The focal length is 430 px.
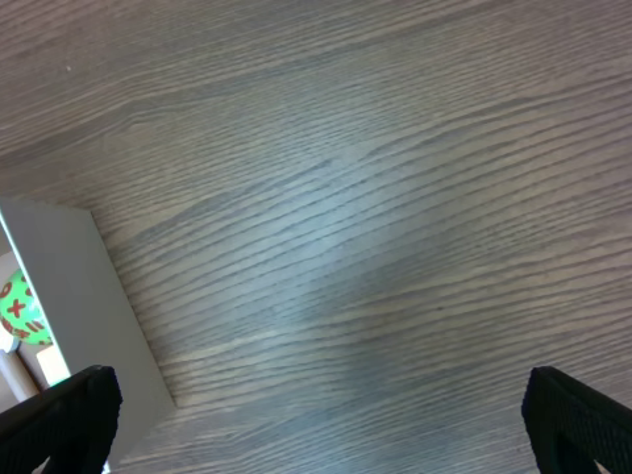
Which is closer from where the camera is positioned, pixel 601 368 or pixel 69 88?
pixel 601 368

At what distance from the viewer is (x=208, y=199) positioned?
36.0cm

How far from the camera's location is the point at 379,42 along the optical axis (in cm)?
35.4

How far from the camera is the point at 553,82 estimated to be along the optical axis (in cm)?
34.3

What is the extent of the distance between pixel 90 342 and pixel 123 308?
6.2cm

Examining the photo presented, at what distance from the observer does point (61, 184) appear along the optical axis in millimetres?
370

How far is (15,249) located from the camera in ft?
0.862

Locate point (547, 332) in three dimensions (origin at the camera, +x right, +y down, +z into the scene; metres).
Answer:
(0.183, 0.076, 0.337)

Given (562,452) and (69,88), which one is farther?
(69,88)

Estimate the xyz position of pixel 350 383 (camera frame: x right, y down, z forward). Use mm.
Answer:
(28, 119, 346)

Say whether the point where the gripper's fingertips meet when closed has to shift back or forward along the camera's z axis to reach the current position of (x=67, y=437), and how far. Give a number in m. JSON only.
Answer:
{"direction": "back", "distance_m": 0.017}

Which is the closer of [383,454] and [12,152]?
[383,454]

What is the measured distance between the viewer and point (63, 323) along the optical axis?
27.2 cm

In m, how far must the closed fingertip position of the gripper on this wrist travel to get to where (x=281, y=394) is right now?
0.274

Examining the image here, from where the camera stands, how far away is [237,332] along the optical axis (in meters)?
0.354

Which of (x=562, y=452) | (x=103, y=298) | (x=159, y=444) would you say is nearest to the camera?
(x=562, y=452)

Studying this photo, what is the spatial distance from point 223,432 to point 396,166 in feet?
0.859

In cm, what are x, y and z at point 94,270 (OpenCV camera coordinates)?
(-17.3, 2.6, 33.1)

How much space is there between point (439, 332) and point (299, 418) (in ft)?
0.436

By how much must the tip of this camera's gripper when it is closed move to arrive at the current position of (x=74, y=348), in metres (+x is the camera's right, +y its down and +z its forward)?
(-0.153, 0.036, 0.175)

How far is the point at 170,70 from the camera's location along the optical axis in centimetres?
36.6

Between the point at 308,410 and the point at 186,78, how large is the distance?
298 mm

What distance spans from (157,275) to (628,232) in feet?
1.260

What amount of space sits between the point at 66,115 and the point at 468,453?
1.448 feet

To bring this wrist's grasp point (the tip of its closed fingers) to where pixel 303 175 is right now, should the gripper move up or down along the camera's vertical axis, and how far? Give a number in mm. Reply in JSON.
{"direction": "up", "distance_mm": 85}

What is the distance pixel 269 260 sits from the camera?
1.163ft

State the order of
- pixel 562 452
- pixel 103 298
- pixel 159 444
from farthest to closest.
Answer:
pixel 159 444
pixel 103 298
pixel 562 452
